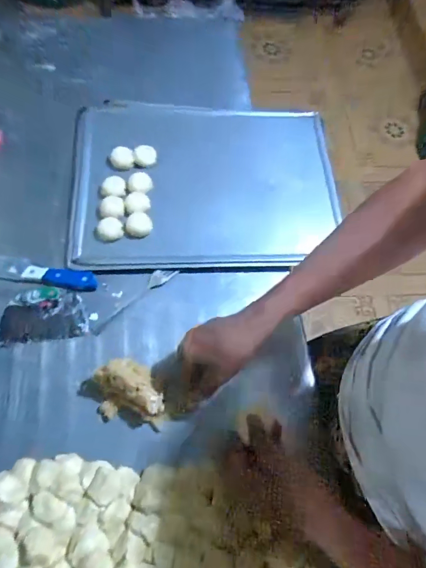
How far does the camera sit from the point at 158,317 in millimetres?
587

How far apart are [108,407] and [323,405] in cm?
30.3

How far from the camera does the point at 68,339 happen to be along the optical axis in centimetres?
54.7

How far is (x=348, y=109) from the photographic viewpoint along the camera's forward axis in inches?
65.10

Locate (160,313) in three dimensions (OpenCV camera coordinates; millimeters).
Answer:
(-84, 48, 589)

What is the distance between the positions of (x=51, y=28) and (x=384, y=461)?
98.9cm

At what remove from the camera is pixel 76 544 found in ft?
1.393

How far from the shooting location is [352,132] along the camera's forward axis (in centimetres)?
170.0

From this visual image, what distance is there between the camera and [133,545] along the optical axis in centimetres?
41.1

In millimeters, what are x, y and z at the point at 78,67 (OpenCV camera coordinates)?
(-298, -476, 825)

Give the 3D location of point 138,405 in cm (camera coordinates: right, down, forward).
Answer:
(-9.9, 16.2, 48.3)

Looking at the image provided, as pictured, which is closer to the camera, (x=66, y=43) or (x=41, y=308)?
(x=41, y=308)

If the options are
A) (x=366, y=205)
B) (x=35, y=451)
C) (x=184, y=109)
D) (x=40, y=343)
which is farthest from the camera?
(x=184, y=109)

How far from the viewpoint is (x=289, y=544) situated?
42.9 centimetres

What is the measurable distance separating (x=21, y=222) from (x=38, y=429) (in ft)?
1.304

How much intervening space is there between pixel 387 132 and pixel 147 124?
67.15 inches

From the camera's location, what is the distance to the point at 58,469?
460 mm

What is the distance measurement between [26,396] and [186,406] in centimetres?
22.8

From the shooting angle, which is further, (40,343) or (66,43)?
(66,43)

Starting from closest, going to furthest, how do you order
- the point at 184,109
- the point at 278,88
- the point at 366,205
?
the point at 366,205
the point at 184,109
the point at 278,88

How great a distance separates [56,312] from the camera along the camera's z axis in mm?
555

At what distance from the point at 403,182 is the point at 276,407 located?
0.331m

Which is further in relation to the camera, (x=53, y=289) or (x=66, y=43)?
(x=66, y=43)
